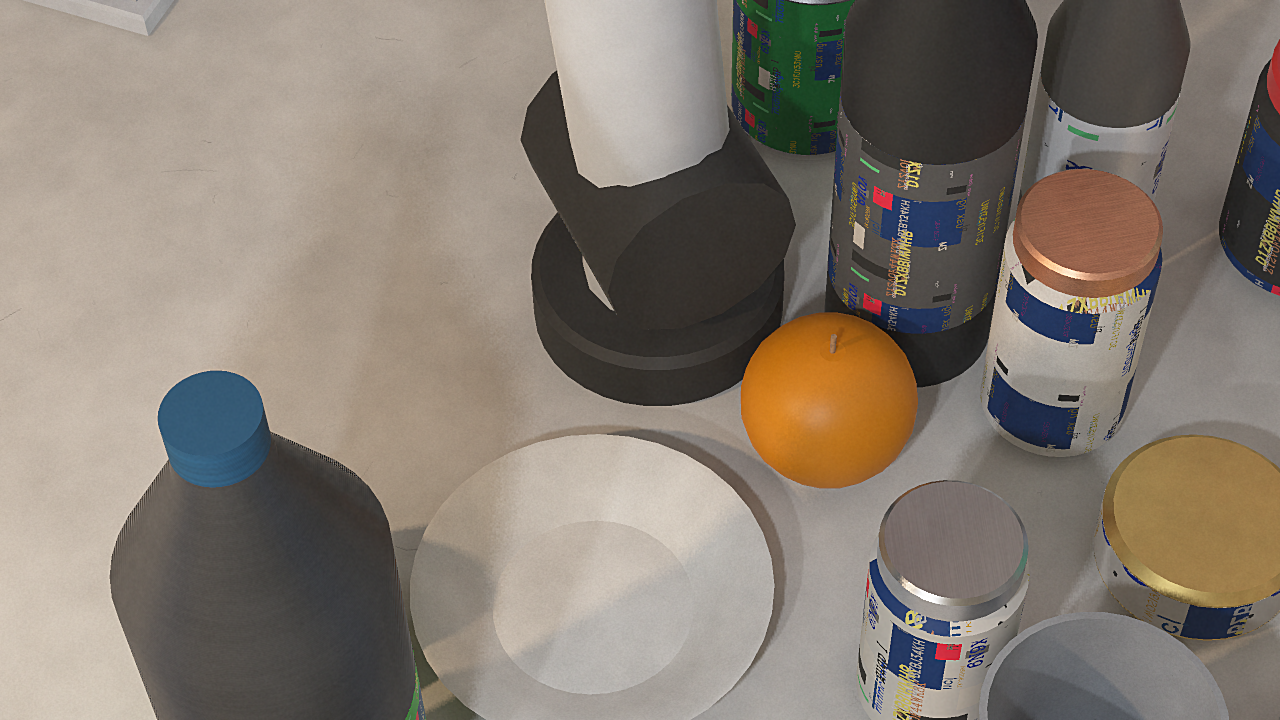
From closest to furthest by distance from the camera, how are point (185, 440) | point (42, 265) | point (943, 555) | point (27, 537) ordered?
point (185, 440) < point (943, 555) < point (27, 537) < point (42, 265)

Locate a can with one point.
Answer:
(1193, 537)

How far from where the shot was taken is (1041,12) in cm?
119.5

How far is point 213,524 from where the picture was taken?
0.682 metres

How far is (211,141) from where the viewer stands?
45.34 inches

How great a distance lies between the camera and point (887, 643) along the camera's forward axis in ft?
2.933

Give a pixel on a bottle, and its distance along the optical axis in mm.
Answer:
[259, 574], 691 mm

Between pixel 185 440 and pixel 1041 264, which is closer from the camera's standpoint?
pixel 185 440

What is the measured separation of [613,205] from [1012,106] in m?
0.167

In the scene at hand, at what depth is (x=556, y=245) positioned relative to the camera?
106.3cm

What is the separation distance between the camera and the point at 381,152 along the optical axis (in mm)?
1145

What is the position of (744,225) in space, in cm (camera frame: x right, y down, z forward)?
(4.4, -5.6, 98.0)

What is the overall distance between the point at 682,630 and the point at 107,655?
24.0cm

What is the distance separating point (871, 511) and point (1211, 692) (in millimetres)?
195

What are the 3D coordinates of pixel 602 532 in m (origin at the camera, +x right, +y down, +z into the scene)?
(-0.016, 0.074, 1.006)

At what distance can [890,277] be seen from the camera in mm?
996

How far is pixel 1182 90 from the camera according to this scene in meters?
1.161

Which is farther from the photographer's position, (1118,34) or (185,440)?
(1118,34)

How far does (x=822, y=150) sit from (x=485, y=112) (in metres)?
0.168
